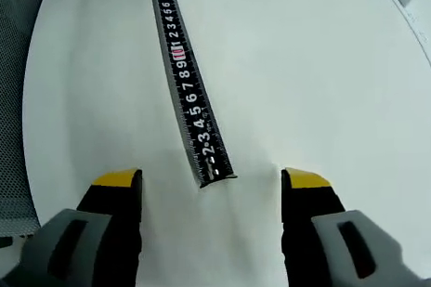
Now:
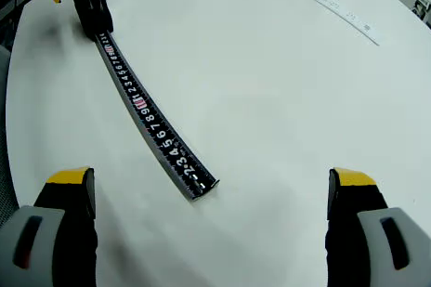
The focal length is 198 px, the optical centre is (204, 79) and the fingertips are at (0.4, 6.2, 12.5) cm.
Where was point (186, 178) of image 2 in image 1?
[202, 158]
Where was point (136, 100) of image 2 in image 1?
[174, 48]
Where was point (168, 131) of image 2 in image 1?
[200, 97]
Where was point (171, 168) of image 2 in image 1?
[189, 141]
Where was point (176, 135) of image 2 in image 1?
[208, 104]
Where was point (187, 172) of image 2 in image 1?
[205, 151]
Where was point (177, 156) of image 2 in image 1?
[201, 130]
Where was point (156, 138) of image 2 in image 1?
[184, 101]
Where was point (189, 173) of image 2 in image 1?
[207, 153]
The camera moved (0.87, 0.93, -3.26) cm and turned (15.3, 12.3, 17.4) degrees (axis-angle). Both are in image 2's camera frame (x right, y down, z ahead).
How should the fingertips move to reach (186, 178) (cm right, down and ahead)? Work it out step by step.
Match in image 1: (202, 158)
Lens distortion: too large to triangulate
Estimated depth ~ 13.8 cm
Right of the camera ~ -1.4 cm
Down from the camera ~ 7.6 cm
From the fingertips = (right, down, depth) - fingertips = (-1.4, 7.6, 13.8) - (0.4, 6.2, 12.5) = (-1.8, 1.4, 1.3) cm
Between the fingers? maybe
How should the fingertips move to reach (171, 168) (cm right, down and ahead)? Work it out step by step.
Match in image 1: (189, 141)
Lens distortion: too large to triangulate
Estimated depth ~ 14.5 cm
Right of the camera ~ -2.7 cm
Down from the camera ~ 7.1 cm
From the fingertips = (right, down, depth) - fingertips = (-2.7, 7.1, 14.5) - (0.4, 6.2, 12.5) = (-3.1, 0.9, 2.0) cm
Between the fingers? no
